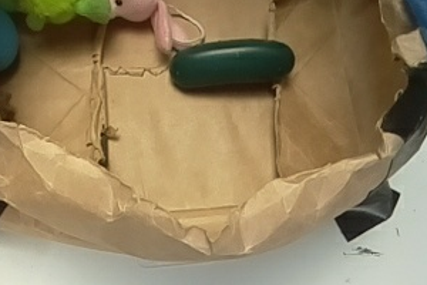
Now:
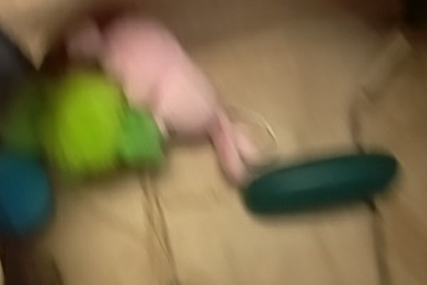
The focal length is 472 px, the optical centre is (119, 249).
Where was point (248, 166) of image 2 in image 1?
[179, 50]
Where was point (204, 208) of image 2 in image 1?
[139, 78]
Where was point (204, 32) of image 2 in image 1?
out of view
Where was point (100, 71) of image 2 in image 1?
out of view
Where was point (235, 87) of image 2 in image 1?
out of view
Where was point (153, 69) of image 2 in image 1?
out of view
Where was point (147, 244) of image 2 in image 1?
[90, 99]
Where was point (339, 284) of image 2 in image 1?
[240, 151]
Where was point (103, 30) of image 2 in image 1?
out of view
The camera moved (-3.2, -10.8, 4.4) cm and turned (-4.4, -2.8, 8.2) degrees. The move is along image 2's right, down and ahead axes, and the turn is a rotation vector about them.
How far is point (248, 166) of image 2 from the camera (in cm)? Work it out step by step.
In image 1: (179, 50)
Lens distortion: small
With the camera's turn undone = (179, 50) rotated by (4.4, 2.8, -8.2) degrees = (172, -4)
Parallax in y = -4 - 166 = -170 px
Pixels from centre = -4 - 249 = -253 px
Depth = (focal length * move down - pixels from centre * move ahead) / parallax = (472 * (-10.8) - (-253) * 4.4) / (-170) = (-5097.6 - (-1113.2)) / (-170) = -3984.4 / (-170) = 23.4 cm
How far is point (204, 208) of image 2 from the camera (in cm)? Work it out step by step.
In image 1: (139, 78)
Lens distortion: small
With the camera's turn undone = (139, 78) rotated by (4.4, 2.8, -8.2) degrees = (135, 33)
Parallax in y = 33 - 208 = -175 px
Pixels from centre = 33 - 249 = -216 px
Depth = (focal length * move down - pixels from centre * move ahead) / parallax = (472 * (-10.8) - (-216) * 4.4) / (-175) = (-5097.6 - (-950.4)) / (-175) = -4147.2 / (-175) = 23.7 cm
